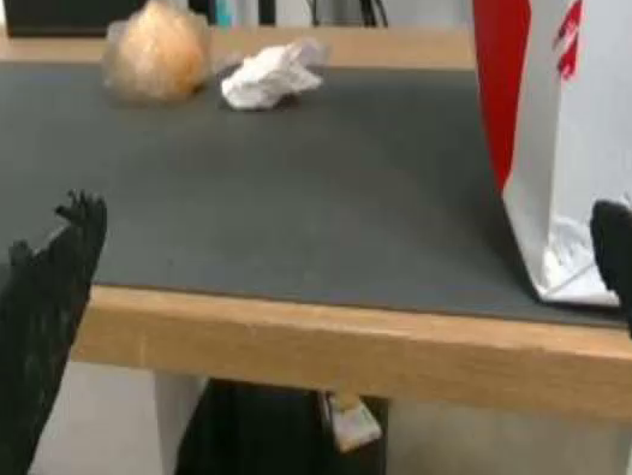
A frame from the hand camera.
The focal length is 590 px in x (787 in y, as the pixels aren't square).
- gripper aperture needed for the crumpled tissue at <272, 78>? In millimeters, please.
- Approximately 43 mm.
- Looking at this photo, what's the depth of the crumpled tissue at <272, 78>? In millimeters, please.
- Roughly 465 mm.
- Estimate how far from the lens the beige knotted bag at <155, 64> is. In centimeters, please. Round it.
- It's roughly 49 cm from the lens.
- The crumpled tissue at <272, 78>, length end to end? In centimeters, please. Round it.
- 10 cm, roughly.
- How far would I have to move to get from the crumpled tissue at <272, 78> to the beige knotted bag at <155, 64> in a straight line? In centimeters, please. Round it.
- My estimate is 10 cm.
